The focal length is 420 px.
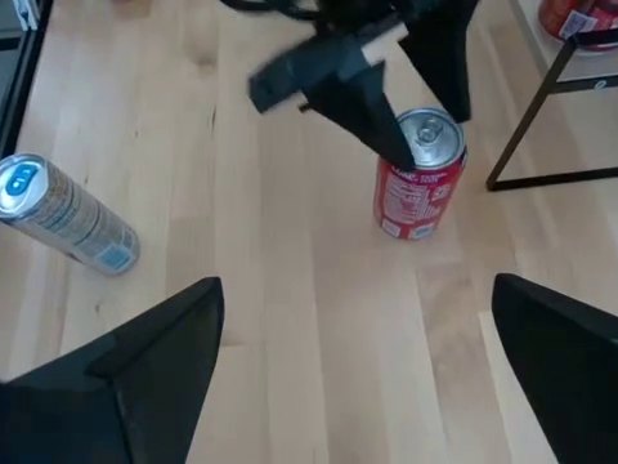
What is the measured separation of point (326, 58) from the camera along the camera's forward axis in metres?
0.200

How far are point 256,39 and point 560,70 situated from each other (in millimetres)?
369

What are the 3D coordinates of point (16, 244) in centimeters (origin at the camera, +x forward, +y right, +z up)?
(43.2, -30.0, -1.3)

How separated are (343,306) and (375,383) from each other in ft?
0.232

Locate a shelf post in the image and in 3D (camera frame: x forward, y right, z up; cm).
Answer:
(523, 128), at (32.7, 17.0, 8.2)

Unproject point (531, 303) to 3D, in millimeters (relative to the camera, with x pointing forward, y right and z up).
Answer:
(89, 48, -15)

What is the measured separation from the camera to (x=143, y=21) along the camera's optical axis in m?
0.554

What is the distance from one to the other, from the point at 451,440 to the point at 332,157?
28.3cm

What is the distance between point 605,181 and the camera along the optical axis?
407 millimetres

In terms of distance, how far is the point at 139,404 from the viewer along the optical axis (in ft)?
0.220

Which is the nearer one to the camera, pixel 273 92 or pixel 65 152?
pixel 273 92

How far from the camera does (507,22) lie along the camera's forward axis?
0.503 metres

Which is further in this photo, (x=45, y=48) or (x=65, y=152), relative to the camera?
(x=45, y=48)

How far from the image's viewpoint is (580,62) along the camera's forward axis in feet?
0.923

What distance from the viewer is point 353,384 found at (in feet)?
1.148

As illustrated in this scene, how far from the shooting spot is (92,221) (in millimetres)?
339

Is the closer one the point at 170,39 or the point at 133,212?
the point at 133,212

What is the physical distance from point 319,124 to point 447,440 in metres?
0.328
